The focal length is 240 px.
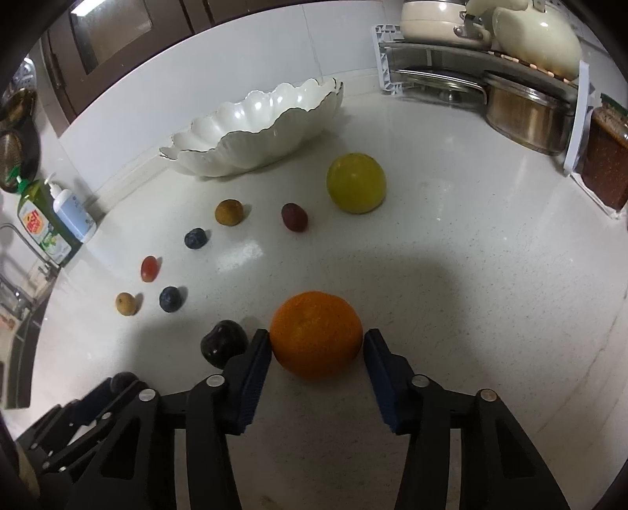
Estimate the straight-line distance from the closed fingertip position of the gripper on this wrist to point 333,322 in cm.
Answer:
3.2

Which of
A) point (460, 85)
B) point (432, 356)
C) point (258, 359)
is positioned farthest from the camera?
point (460, 85)

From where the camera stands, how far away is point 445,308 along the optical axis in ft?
0.423

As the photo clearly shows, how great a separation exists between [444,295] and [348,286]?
0.062 meters

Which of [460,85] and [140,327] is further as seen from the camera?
[460,85]

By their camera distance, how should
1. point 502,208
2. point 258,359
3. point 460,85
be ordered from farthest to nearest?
1. point 460,85
2. point 502,208
3. point 258,359

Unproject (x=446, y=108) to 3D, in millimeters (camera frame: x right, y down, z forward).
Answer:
(238, -301, 330)

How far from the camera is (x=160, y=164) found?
0.400 metres

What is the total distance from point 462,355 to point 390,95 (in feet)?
1.721

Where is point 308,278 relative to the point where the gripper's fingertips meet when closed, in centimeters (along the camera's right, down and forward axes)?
(-0.8, -3.1, 3.5)

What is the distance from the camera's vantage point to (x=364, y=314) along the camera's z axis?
14.0 cm

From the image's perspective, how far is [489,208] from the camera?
0.167m

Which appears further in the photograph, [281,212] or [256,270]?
[281,212]

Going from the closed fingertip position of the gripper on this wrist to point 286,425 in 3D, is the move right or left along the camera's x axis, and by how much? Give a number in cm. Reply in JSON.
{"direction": "left", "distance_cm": 1.8}

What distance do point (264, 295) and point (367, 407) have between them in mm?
99

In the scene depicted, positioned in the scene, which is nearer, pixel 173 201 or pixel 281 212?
pixel 281 212

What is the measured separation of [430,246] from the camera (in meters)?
0.158

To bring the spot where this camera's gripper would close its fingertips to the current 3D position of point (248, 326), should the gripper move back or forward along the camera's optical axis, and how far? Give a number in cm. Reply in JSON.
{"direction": "forward", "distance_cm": 2.2}

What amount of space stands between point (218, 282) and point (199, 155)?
0.144 meters

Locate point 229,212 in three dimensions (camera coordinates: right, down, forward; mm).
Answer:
(-81, -53, 208)

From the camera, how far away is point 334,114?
25.7 centimetres

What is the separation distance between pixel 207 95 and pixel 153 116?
12.1cm

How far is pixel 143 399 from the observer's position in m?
0.056

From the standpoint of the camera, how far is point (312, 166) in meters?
0.256

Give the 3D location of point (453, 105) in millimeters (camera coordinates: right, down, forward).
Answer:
(265, -322, 338)

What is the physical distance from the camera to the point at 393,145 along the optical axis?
255mm

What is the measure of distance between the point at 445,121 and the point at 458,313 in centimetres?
32.5
